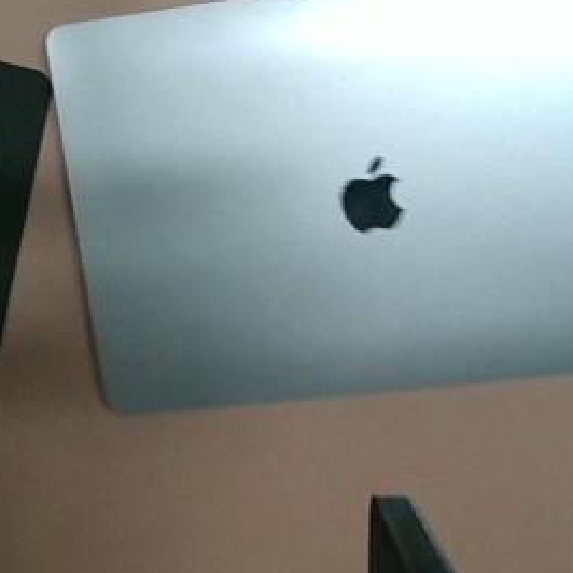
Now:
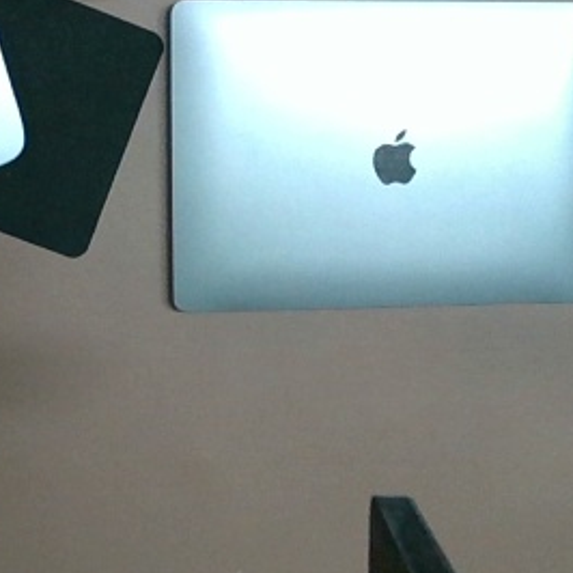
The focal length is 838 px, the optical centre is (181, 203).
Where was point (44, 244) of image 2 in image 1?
out of view
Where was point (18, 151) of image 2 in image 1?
out of view
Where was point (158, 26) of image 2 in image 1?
[38, 62]
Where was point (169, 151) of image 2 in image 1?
[76, 218]
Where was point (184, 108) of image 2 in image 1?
[84, 163]
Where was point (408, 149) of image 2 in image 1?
[387, 182]
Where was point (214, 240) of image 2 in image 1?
[147, 323]
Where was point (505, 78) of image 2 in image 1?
[520, 66]
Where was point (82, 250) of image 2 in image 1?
out of view
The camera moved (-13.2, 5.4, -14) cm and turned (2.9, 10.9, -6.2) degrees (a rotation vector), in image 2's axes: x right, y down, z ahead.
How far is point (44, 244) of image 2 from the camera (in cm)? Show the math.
Match in image 1: out of view, so can't triangulate
Estimated depth ≈ 56.9 cm
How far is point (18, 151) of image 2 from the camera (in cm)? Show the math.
Match in image 1: out of view, so can't triangulate
Estimated depth ≈ 54.8 cm
